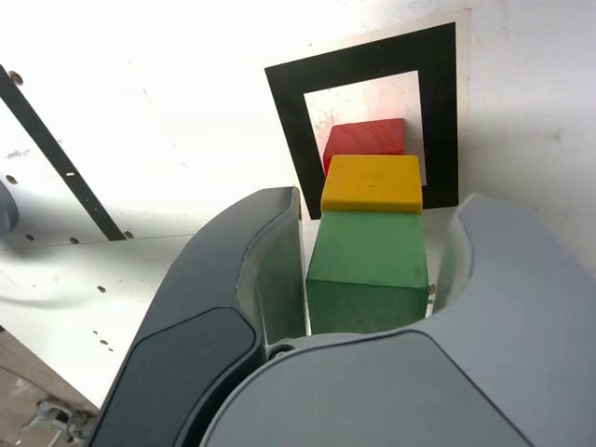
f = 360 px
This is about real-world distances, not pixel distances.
How much is the distance from point x=140, y=122 to point x=107, y=267?
17.5 cm.
Quick one: point x=287, y=24 or point x=50, y=119, which is farther out from the camera?
Point x=50, y=119.
Compared to point x=563, y=18, how much farther from the lens is point x=188, y=202?
11.6 cm.
Where along the depth axis is point x=140, y=122, counting from the camera?
23.8 cm.
Point x=451, y=129: more than 40 cm from the lens or not?
No.
How far is point x=107, y=267 from me, looking through this camera?
35.0 cm.
Point x=188, y=202 is how far from point x=287, y=24?
14.6 cm.
